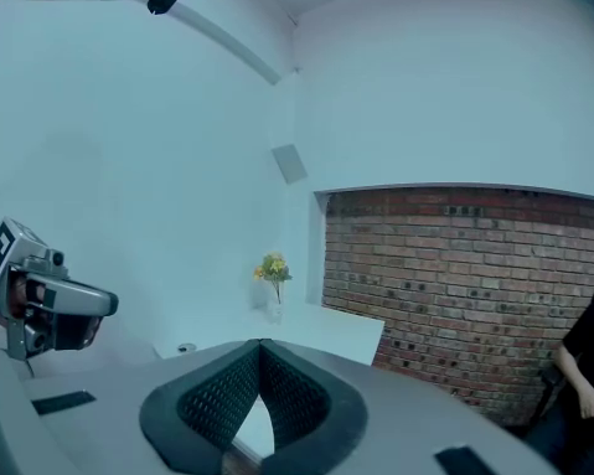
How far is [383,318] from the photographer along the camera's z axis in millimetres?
1021

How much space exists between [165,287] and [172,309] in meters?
0.091

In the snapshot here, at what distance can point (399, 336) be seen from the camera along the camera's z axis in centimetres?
96.6

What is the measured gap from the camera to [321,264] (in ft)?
3.965

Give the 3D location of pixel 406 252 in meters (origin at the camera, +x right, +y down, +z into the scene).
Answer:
(0.595, 0.077, 0.977)

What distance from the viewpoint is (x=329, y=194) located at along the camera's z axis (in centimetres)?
120.6

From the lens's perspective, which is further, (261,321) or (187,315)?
(261,321)

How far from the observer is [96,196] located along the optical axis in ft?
1.061

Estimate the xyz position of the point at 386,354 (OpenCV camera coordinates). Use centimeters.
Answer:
(55.9, 68.5, 99.5)

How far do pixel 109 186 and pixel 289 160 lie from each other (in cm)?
85.0

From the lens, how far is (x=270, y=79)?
37.49 inches

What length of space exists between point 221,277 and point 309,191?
666 millimetres

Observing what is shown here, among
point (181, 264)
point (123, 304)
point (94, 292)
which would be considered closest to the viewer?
point (94, 292)

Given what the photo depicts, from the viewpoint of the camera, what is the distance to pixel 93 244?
1.064 ft

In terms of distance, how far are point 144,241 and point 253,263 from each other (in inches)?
20.59

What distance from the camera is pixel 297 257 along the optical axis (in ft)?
3.531

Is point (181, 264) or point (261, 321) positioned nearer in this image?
point (181, 264)

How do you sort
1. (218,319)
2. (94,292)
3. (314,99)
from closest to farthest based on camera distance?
(94,292)
(218,319)
(314,99)

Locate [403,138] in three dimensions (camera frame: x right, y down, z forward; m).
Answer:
(0.551, -0.492, 0.850)

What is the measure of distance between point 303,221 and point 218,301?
621 millimetres

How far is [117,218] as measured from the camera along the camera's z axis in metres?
0.382

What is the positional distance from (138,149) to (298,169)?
788 millimetres

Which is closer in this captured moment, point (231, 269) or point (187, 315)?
point (187, 315)
